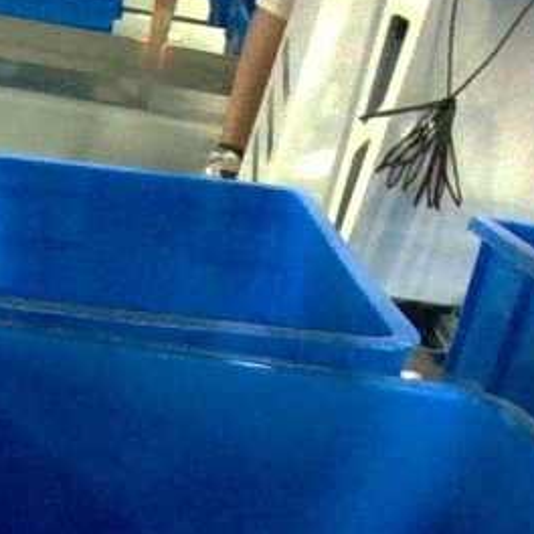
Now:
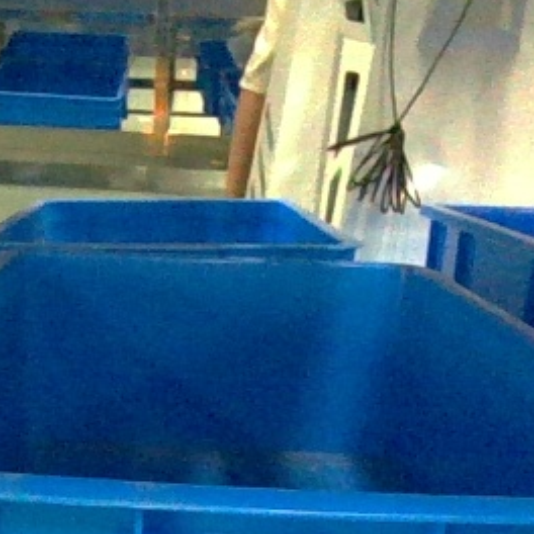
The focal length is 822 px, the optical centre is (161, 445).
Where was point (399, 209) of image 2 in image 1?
[434, 203]
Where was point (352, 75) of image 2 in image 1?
[400, 21]
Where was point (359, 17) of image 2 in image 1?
out of view
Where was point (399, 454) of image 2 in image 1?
out of view
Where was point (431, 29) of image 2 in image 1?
out of view
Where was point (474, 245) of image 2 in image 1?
out of view
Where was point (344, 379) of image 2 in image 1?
out of view
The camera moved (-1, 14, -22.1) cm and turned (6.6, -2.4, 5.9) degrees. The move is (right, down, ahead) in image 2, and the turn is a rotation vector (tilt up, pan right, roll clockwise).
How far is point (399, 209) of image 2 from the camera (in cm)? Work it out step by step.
Same point in image 1: (434, 203)
Lens distortion: small
Corrected for the turn = (434, 203) rotated by (-6.6, 2.4, -5.9) degrees = (443, 272)
Disparity in y = 272 - 209 = 63 px
Pixels from centre = 272 - 445 = -173 px
Depth = (focal length × move down - pixels from centre × move ahead) / disparity = (822 × 14 - (-173) × (-22.1)) / 63 = (11508 - 3823.3) / 63 = 7684.7 / 63 = 122.0 cm
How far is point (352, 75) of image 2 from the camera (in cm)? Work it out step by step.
Same point in image 1: (400, 21)
Lens distortion: too large to triangulate
Depth by eye ≈ 124.2 cm
